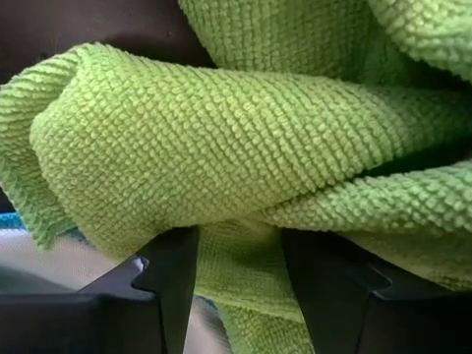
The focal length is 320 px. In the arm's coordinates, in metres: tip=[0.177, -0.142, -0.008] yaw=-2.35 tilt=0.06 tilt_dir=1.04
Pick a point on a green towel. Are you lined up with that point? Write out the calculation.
Green towel: pixel (239, 236)
Spot straight below the gripper: (248, 229)
Gap right in the image ≈ -0.003 m
Gap up in the image ≈ 0.004 m
Image right, in the arm's axes = (cos(yaw), sin(yaw)) = (cos(-2.35), sin(-2.35)) = (-0.703, -0.711)
Image up, in the arm's axes = (-sin(yaw), cos(yaw)) = (0.711, -0.703)
Move = gap right × image right + gap up × image up = -0.003 × (-0.703, -0.711) + 0.004 × (0.711, -0.703) = (0.005, -0.001) m
Goal = tip + move = (0.177, -0.142) + (0.005, -0.001) = (0.182, -0.143) m
Distance to move = √(0.005² + (-0.001)²) = 0.005 m
Lined up (within 0.02 m)? 0.005 < 0.02, so yes
